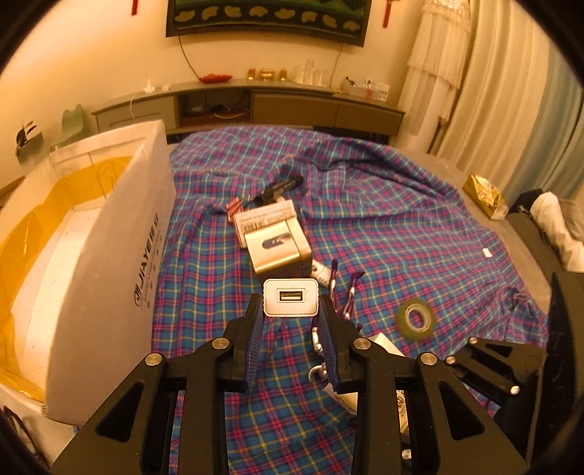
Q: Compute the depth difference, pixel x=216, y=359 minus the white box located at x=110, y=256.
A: -4.2 centimetres
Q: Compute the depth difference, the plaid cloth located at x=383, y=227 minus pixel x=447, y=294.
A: 8.3 centimetres
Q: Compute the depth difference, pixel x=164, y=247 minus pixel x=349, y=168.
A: -16.7 centimetres
